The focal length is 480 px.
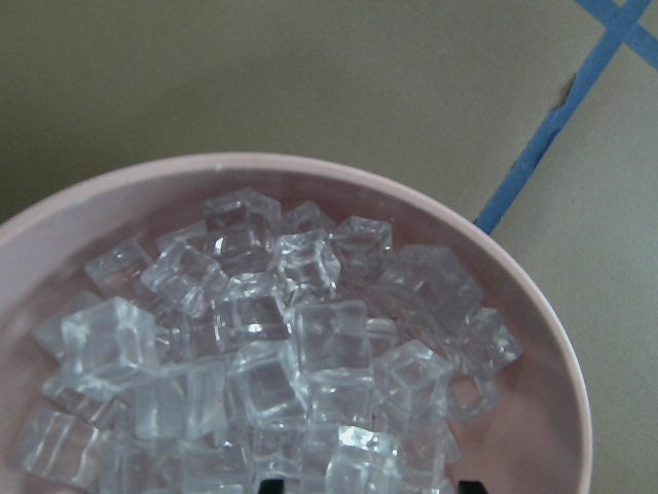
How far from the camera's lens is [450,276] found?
15.4 centimetres

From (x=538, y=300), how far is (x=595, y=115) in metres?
0.14

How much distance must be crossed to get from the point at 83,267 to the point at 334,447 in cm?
10.8

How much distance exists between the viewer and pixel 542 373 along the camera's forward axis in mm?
147

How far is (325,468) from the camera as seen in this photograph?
168 millimetres

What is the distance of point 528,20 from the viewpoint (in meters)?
0.21

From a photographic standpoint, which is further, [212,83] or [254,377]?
[212,83]

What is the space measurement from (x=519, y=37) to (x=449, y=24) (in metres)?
0.03

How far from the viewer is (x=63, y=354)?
0.15 meters

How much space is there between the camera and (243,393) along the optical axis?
0.16 m

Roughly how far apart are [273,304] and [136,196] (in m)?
0.06

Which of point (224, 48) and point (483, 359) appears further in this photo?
point (224, 48)

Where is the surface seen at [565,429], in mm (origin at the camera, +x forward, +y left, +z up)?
(145, -72, -56)

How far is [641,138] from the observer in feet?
0.74

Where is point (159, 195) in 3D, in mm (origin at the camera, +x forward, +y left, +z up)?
(133, 48, 14)

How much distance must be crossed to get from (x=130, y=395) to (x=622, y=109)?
24.0 centimetres

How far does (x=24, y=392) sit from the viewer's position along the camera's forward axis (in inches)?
6.77

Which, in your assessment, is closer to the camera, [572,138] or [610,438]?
[572,138]

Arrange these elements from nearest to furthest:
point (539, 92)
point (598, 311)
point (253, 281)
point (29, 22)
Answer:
point (253, 281) → point (29, 22) → point (539, 92) → point (598, 311)

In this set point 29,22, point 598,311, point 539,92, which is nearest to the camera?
point 29,22

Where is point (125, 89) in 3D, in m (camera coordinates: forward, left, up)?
(0.195, 0.084, 0.064)

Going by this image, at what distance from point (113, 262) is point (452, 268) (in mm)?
116

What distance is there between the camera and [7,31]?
186 millimetres
